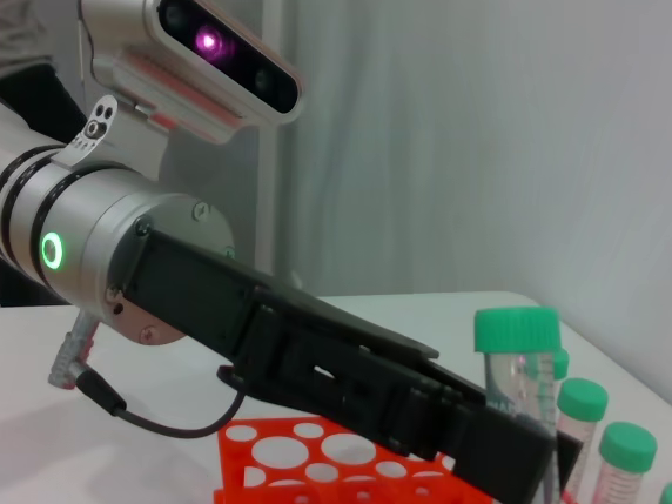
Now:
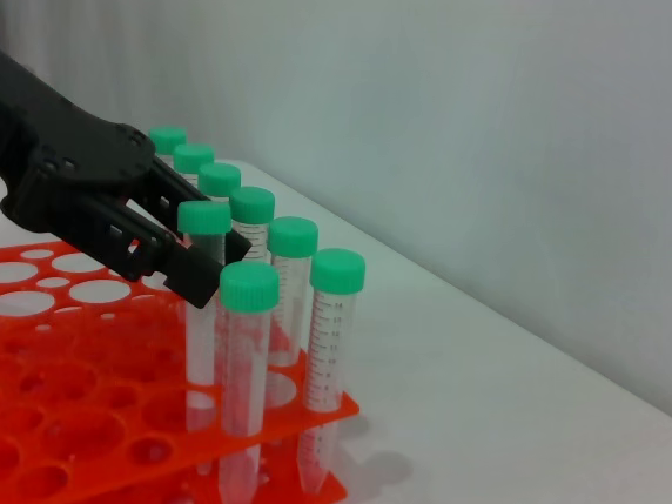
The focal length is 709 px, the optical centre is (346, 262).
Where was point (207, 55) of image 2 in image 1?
[503, 188]
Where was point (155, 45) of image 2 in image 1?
[447, 168]
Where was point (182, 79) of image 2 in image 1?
[471, 204]
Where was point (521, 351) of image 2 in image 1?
out of view
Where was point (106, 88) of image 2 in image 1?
[388, 198]
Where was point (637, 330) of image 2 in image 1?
out of view
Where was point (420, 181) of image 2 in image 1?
out of view
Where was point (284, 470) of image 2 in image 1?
out of view
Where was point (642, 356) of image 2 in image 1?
out of view
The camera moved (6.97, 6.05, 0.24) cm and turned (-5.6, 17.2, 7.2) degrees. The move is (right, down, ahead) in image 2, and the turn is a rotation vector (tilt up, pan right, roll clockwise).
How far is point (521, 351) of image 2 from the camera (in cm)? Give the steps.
In image 1: out of view, so can't triangulate
Depth by eye: about 43.6 cm
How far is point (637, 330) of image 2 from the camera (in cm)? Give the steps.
In image 1: out of view, so can't triangulate
Depth by eye: about 41.9 cm
